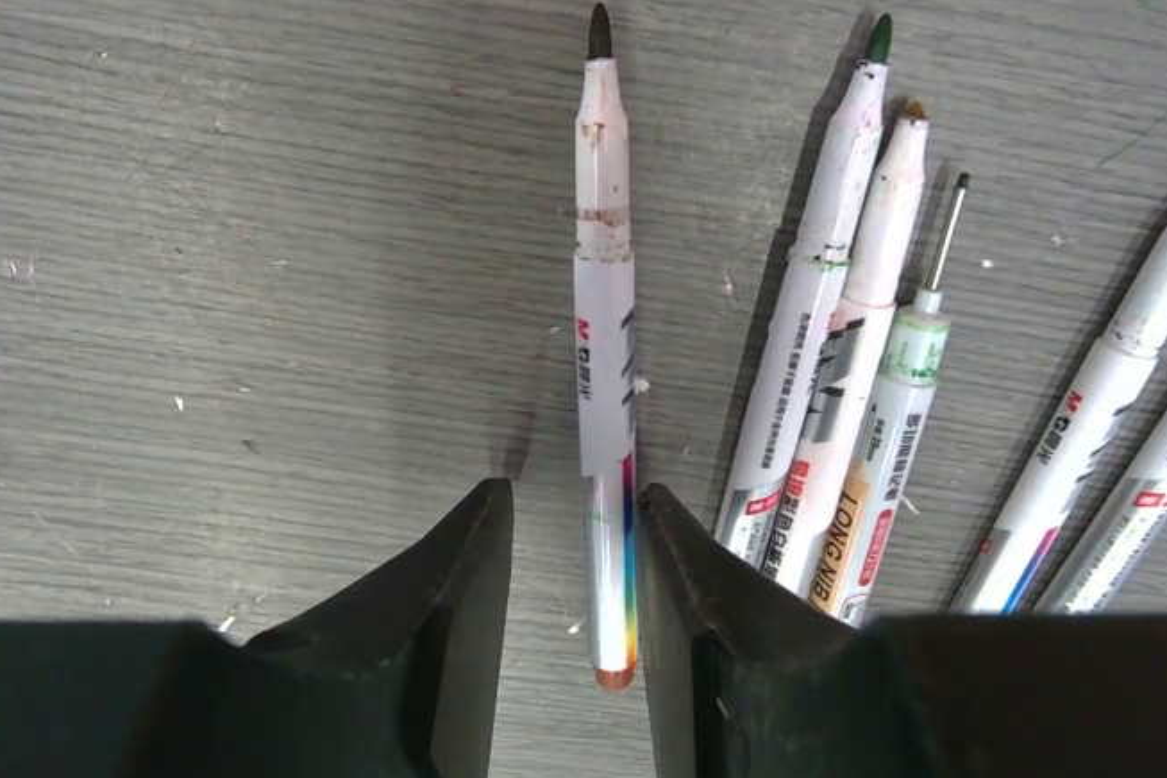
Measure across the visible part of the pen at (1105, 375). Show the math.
True span ≈ 1.0 cm
Edge pixels: (1083, 363), (1137, 394)
Span in the image = √((1137 − 1083)² + (394 − 363)²) = 62 px
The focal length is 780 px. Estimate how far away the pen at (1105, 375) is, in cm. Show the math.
Depth = focal length × true span / span in the image = 780 × 1.0 / 62 = 12.6 cm
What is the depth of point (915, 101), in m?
0.120
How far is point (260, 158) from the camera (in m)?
0.124
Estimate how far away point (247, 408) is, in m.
0.146
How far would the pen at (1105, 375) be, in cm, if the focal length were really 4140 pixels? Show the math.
Depth = focal length × true span / span in the image = 4140 × 1.0 / 62 = 66.8 cm
